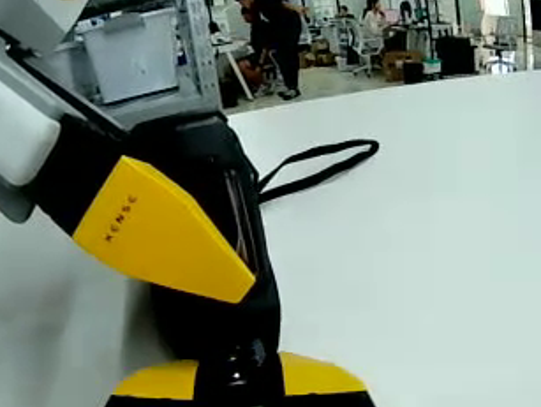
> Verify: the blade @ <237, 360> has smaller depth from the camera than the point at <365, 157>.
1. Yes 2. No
1. Yes
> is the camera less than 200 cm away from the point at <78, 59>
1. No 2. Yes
2. Yes
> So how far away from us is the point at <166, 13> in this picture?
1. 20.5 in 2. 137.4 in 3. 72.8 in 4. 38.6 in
4. 38.6 in
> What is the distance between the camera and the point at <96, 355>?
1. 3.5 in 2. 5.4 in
2. 5.4 in
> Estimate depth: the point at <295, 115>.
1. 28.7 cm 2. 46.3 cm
2. 46.3 cm
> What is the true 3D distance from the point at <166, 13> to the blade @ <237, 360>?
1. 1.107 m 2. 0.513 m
1. 1.107 m
